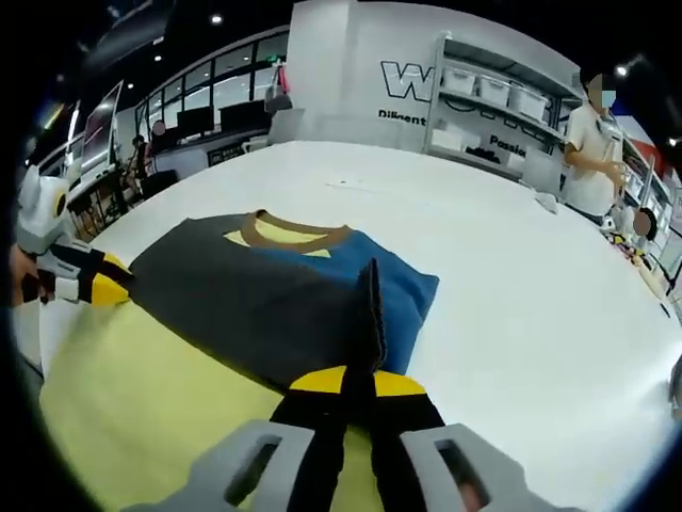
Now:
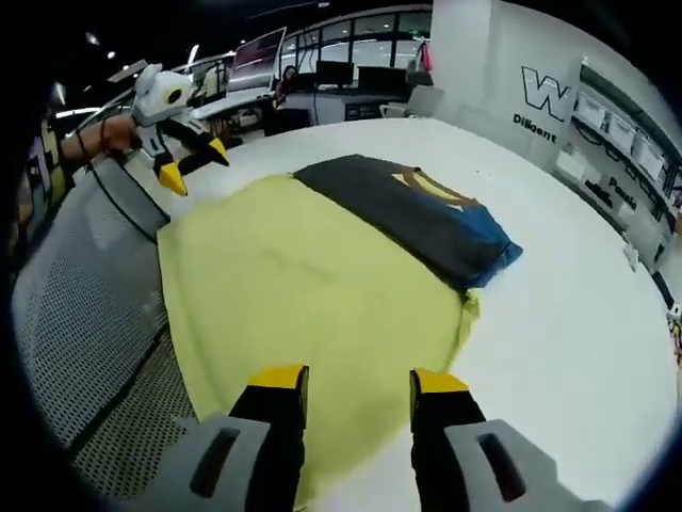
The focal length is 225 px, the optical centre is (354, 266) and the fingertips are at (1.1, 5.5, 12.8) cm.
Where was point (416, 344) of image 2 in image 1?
out of view
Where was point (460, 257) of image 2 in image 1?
[342, 345]
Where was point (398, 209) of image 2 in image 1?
[234, 298]
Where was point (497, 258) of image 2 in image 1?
[405, 320]
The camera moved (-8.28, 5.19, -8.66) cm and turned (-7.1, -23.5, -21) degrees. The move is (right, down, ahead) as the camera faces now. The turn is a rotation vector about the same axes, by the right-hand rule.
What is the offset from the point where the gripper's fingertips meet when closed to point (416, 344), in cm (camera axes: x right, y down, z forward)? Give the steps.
In image 1: out of view, so can't triangulate
Depth ≈ 16.3 cm
Right of the camera ≈ 4.8 cm
Down from the camera ≈ 6.0 cm
From the fingertips = (right, down, depth) - fingertips = (4.8, 6.0, 16.3) - (1.1, 5.5, 12.8) = (3.7, 0.5, 3.5) cm
Between the fingers? no
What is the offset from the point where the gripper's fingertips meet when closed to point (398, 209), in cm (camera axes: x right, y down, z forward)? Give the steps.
In image 1: (234, 298)
Lens distortion: too large to triangulate
Depth ≈ 27.8 cm
Right of the camera ≈ 5.6 cm
Down from the camera ≈ -7.3 cm
From the fingertips = (right, down, depth) - fingertips = (5.6, -7.3, 27.8) - (1.1, 5.5, 12.8) = (4.5, -12.8, 15.0) cm
Between the fingers? no
